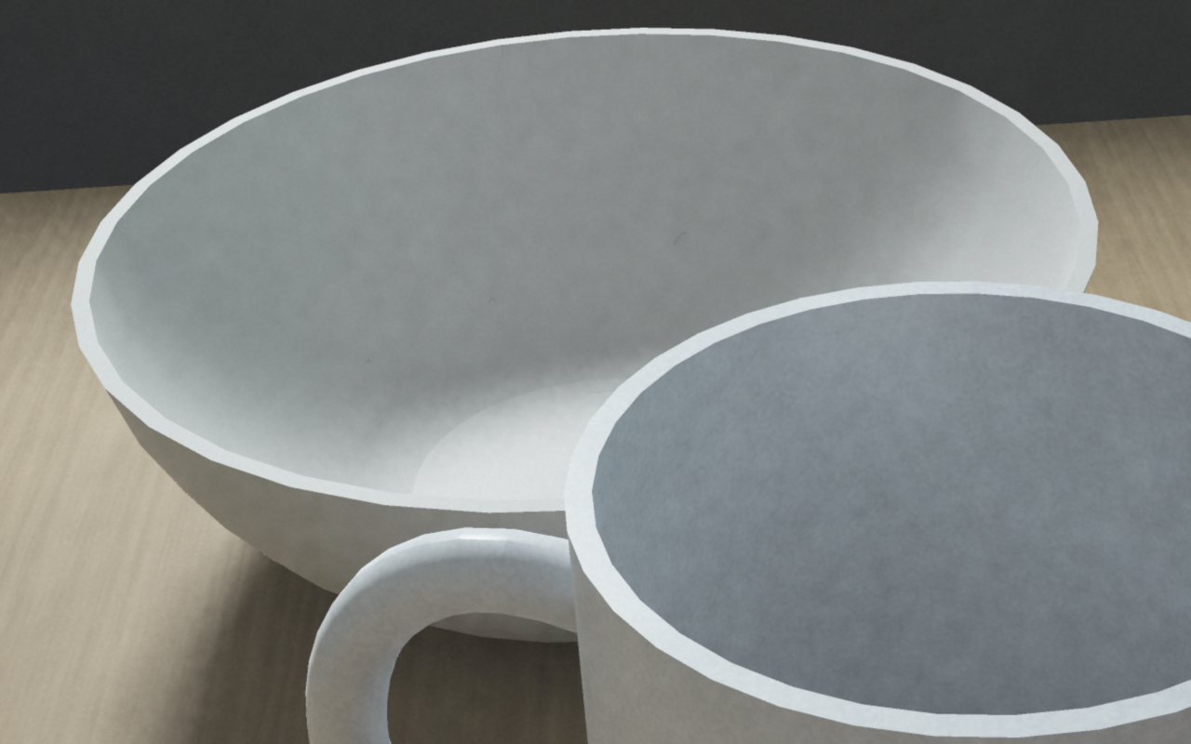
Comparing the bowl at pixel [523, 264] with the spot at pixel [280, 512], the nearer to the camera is the spot at pixel [280, 512].
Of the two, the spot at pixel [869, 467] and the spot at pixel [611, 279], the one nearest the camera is the spot at pixel [869, 467].
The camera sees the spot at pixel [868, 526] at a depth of 11 inches.
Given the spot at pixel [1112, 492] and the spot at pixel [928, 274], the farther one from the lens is the spot at pixel [928, 274].
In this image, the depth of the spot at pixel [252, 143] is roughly 16 inches.
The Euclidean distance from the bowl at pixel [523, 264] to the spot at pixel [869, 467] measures 7 inches.
